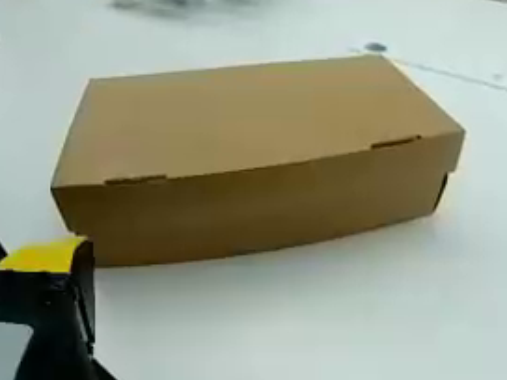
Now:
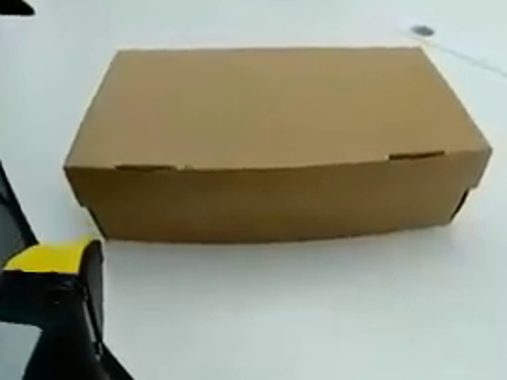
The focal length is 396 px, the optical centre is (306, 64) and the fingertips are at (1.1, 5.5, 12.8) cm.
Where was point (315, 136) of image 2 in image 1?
[296, 136]
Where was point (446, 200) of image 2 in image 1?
[428, 189]
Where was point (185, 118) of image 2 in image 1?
[167, 132]
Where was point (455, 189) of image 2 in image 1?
[435, 175]
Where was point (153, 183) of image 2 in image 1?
[144, 195]
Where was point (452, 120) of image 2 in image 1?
[421, 110]
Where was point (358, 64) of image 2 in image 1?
[324, 72]
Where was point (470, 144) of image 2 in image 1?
[444, 127]
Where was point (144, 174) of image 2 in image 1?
[134, 186]
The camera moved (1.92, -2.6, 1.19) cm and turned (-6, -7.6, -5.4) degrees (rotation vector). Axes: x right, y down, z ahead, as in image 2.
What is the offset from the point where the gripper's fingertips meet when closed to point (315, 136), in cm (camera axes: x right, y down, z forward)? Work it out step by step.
In image 1: (296, 136)
Lens distortion: small
Corrected for the turn = (296, 136) rotated by (6, 7.6, 5.4) degrees = (344, 95)
Disparity in y = 95 − 136 = -41 px
Pixels from centre = 95 − 64 = 31 px
Depth = (focal length × move down − pixels from centre × move ahead) / disparity = (396 × (-2.6) − 31 × 1.19) / (-41) = (-1029.6 − 36.89) / (-41) = -1066.49 / (-41) = 26.0 cm
Right of the camera = (x − centre x) × depth / focal length = (315 − 306) × 26.0 / 396 = 0.6 cm
Down from the camera = (y − centre y) × depth / focal length = (136 − 64) × 26.0 / 396 = 4.7 cm
Offset = (right, down, depth) − fingertips = (0.6, 4.7, 26.0) − (1.1, 5.5, 12.8) = (-0.5, -0.8, 13.2) cm
If I closed now, would that point be between the fingertips? no
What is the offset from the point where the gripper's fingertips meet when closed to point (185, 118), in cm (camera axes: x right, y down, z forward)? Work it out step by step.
In image 1: (167, 132)
Lens distortion: small
Corrected for the turn = (167, 132) rotated by (6, 7.6, 5.4) degrees = (221, 78)
Disparity in y = 78 − 118 = -40 px
Pixels from centre = 78 − 64 = 14 px
Depth = (focal length × move down − pixels from centre × move ahead) / disparity = (396 × (-2.6) − 14 × 1.19) / (-40) = (-1029.6 − 16.66) / (-40) = -1046.26 / (-40) = 26.2 cm
Right of the camera ≈ -8.4 cm
Down from the camera ≈ 3.7 cm
Offset = (right, down, depth) − fingertips = (-8.4, 3.7, 26.2) − (1.1, 5.5, 12.8) = (-9.5, -1.8, 13.4) cm
If I closed now, would that point be between the fingertips? no
